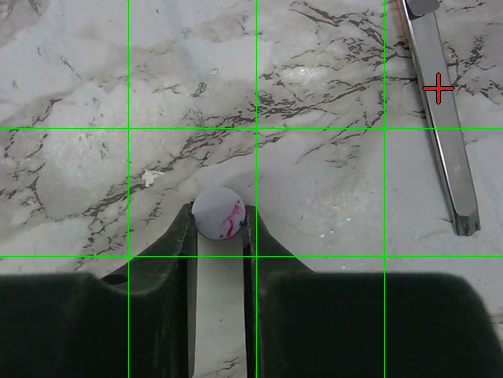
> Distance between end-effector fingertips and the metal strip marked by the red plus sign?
Distance from the claw tips to the metal strip marked by the red plus sign is estimated at 10.2 centimetres.
